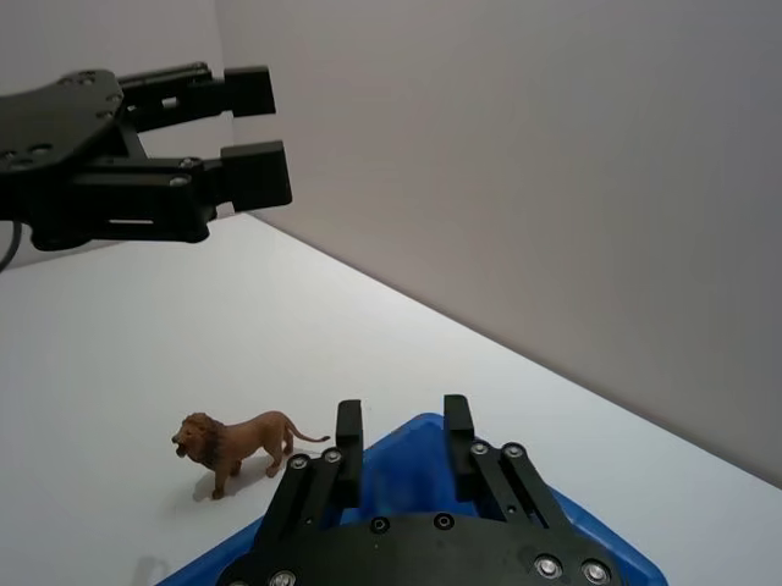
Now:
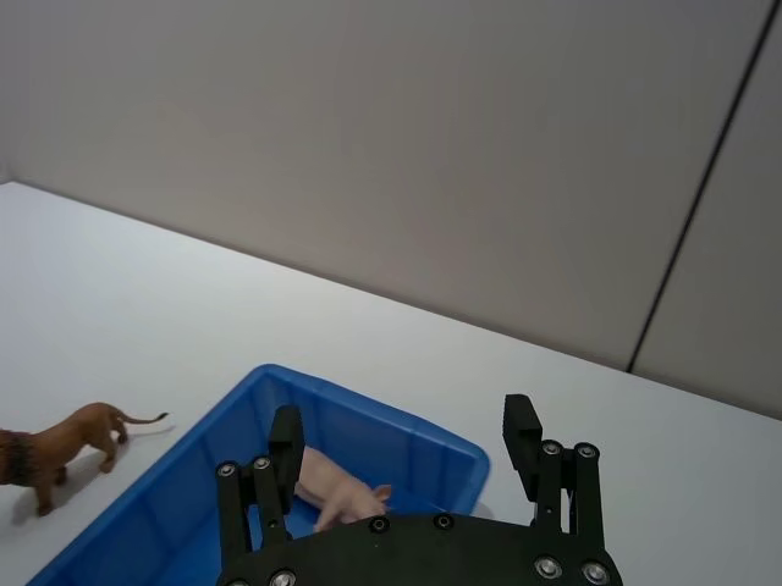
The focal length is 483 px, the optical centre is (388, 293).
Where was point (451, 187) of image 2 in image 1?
[653, 269]
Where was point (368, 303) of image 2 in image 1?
[537, 375]
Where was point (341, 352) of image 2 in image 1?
[502, 419]
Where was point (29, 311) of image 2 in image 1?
[238, 321]
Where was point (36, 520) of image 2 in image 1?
[209, 501]
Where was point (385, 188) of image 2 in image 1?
[577, 261]
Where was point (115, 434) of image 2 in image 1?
[284, 443]
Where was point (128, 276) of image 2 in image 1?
[318, 306]
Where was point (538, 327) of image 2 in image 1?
[741, 446]
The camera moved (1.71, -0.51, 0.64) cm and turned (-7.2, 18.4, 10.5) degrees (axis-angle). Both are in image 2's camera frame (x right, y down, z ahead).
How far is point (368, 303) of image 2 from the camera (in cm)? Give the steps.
Same point in image 1: (537, 375)
Lens distortion: small
Without the rotation = (537, 375) rotated by (7.2, -18.4, -10.5) degrees = (384, 298)
Shift in x = 384 - 368 = 16 px
Pixels from centre = 384 - 388 = -4 px
Depth = (focal length * move right - pixels from centre * move ahead) / shift = (483 * 1.71 - (-4) * 0.64) / 16 = (825.93 - (-2.56)) / 16 = 828.49 / 16 = 51.8 cm
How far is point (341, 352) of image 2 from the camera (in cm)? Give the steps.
Same point in image 1: (502, 419)
Lens distortion: small
Without the rotation = (502, 419) rotated by (7.2, -18.4, -10.5) degrees = (359, 345)
Shift in x = 359 - 341 = 18 px
Pixels from centre = 359 - 388 = -29 px
Depth = (focal length * move right - pixels from centre * move ahead) / shift = (483 * 1.71 - (-29) * 0.64) / 18 = (825.93 - (-18.56)) / 18 = 844.49 / 18 = 46.9 cm
